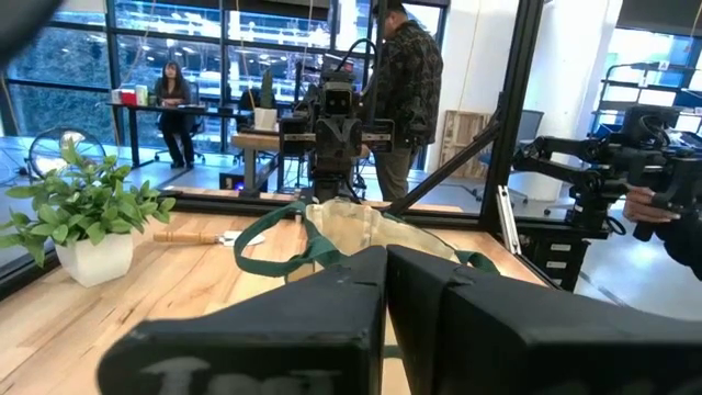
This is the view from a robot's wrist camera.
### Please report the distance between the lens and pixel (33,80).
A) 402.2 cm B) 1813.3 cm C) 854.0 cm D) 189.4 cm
A

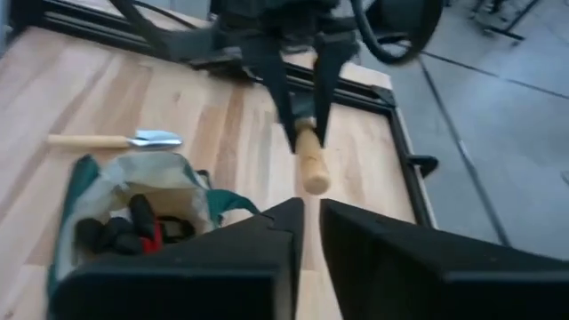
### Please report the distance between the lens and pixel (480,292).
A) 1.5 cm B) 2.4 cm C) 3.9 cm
C

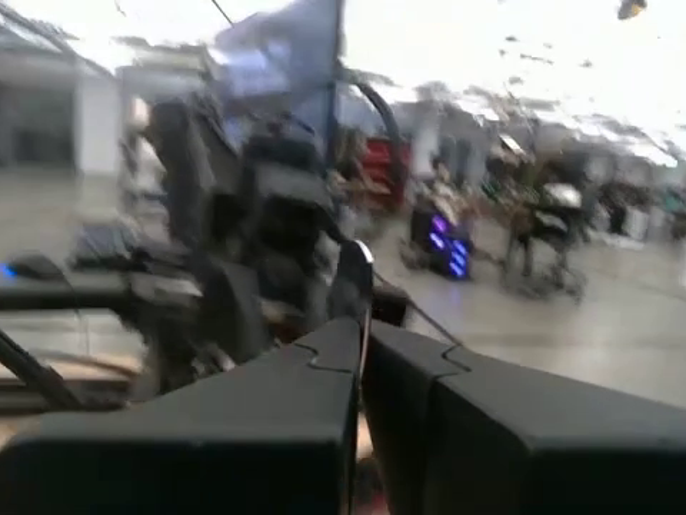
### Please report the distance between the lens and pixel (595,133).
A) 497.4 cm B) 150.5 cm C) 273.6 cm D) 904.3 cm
A

